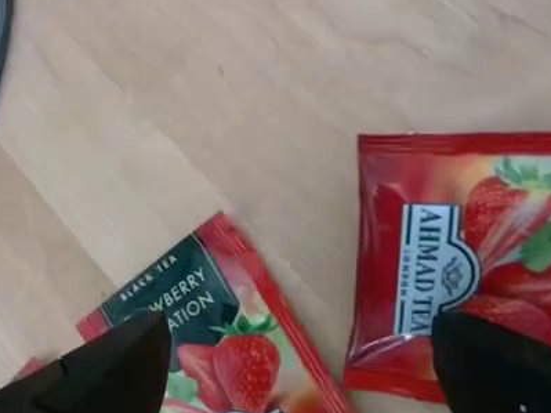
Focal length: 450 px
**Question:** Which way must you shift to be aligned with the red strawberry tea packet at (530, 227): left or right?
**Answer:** right

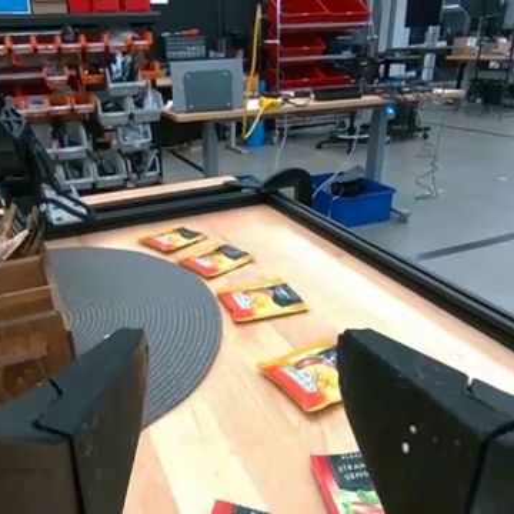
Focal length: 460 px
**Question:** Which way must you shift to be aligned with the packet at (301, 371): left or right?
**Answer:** right

